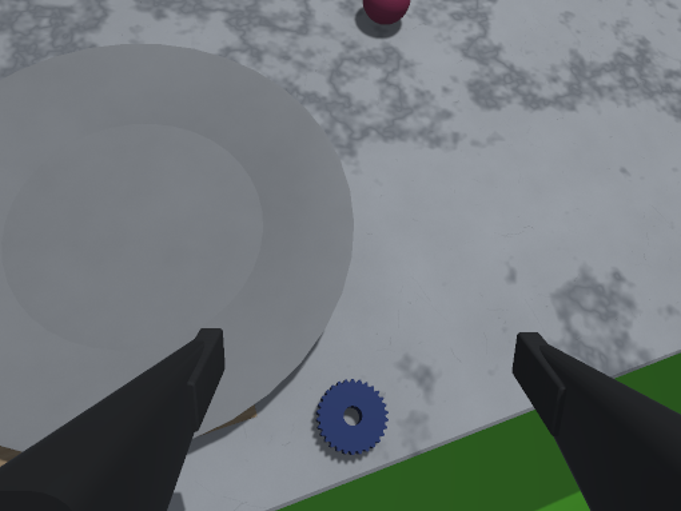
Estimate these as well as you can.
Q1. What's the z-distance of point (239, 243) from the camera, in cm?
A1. Around 29.3 cm.

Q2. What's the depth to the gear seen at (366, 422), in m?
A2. That's 0.254 m.

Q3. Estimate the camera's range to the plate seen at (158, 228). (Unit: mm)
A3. Its depth is about 291 mm.

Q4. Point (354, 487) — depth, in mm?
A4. The camera is 1102 mm from point (354, 487).

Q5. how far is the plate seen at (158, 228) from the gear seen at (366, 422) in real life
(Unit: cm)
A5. Just about 16.6 cm.

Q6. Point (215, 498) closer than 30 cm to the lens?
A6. yes

